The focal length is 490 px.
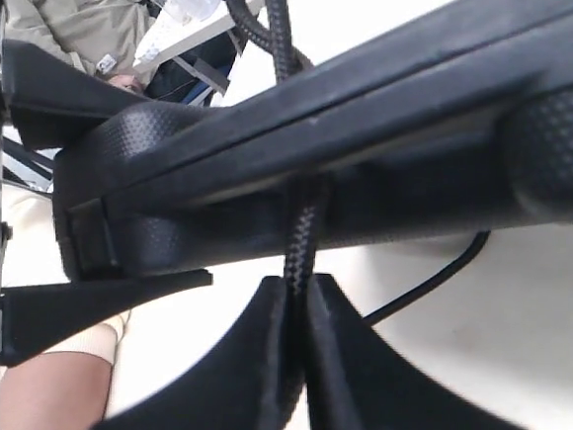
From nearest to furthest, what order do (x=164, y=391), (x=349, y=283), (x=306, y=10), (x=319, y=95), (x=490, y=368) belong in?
1. (x=164, y=391)
2. (x=319, y=95)
3. (x=490, y=368)
4. (x=349, y=283)
5. (x=306, y=10)

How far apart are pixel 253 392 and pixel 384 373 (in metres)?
0.020

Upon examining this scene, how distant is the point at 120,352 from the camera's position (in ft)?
1.783

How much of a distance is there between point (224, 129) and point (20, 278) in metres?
0.542

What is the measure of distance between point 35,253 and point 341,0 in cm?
46.2

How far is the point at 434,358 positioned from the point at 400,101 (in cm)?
22.6

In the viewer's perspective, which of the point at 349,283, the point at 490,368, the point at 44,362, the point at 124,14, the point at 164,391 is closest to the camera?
the point at 164,391

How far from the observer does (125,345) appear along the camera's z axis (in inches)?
21.13

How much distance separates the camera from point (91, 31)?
168.4 cm

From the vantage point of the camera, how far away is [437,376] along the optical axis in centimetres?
27.1

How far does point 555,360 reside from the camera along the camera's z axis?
0.235 meters

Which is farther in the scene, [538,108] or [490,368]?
[490,368]

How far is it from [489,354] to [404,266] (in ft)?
0.247

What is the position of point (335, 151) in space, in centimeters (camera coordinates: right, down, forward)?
(0.9, -1.2, 9.2)

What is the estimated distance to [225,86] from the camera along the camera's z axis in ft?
3.729

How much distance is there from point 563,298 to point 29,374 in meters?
0.491

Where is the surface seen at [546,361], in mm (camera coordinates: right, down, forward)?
(124, 69, 237)

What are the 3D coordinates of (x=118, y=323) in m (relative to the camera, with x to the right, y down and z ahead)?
(-0.195, 0.126, 0.571)

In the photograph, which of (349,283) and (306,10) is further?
(306,10)

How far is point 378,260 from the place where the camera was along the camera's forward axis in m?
0.333

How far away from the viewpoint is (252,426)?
0.057 m

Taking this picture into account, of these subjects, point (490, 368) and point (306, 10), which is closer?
point (490, 368)

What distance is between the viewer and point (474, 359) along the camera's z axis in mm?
262
